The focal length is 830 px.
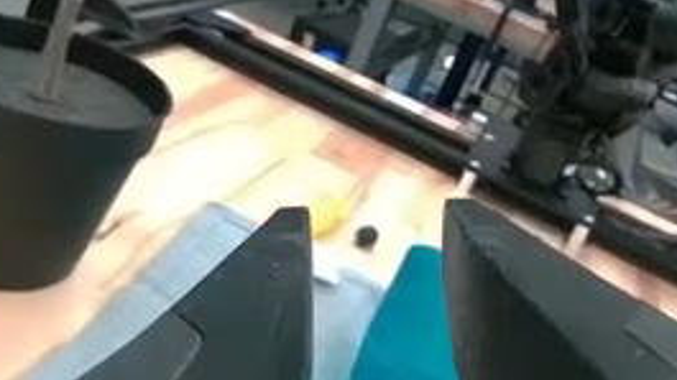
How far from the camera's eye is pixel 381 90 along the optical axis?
0.90 m

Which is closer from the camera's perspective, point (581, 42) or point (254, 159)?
point (254, 159)

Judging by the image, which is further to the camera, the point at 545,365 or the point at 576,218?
the point at 576,218

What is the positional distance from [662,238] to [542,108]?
163mm

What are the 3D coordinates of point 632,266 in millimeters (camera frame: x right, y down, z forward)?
(257, 65, 750)

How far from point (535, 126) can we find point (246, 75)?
0.910ft

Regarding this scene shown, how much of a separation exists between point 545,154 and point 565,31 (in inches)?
4.43

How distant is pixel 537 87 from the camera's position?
0.75 meters

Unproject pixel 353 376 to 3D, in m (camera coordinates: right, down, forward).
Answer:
(0.006, 0.075, 0.351)

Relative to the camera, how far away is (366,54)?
2.12 meters

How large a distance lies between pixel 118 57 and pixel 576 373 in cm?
39.8

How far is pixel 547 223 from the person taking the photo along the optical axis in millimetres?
758

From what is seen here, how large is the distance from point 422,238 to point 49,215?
12.86 inches

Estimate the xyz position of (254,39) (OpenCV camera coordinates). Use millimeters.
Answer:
(-91, -162, 873)

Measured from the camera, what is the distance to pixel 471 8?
6.484 feet

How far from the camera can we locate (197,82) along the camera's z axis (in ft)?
2.40

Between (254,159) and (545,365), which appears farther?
(254,159)

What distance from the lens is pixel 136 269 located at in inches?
17.56

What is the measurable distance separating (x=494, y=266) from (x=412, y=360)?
0.876 ft

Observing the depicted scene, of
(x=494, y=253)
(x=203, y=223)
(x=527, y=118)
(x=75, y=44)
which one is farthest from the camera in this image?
(x=527, y=118)

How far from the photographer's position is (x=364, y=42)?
6.860 ft

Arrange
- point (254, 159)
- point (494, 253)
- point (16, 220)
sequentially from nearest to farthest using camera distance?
point (494, 253)
point (16, 220)
point (254, 159)

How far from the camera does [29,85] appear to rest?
38.9 cm
